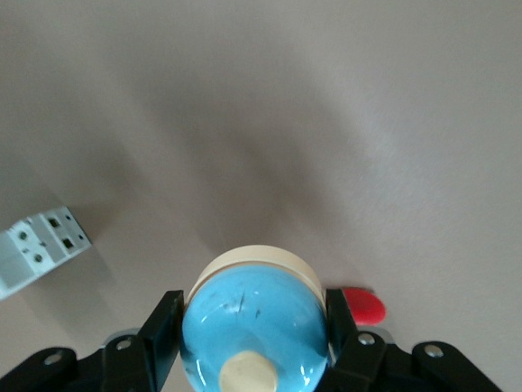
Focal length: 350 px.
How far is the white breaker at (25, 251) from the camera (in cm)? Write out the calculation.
Real size ≈ 3.7 cm
Edges: (11, 226), (39, 276)
Apparent size = sqrt((39 - 11)^2 + (276 - 226)^2) = 57 px
Depth = focal length * real size / apparent size = 350 * 3.7 / 57 = 22.7 cm
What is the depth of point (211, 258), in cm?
25.7
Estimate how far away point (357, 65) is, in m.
0.229
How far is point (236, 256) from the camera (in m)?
0.148
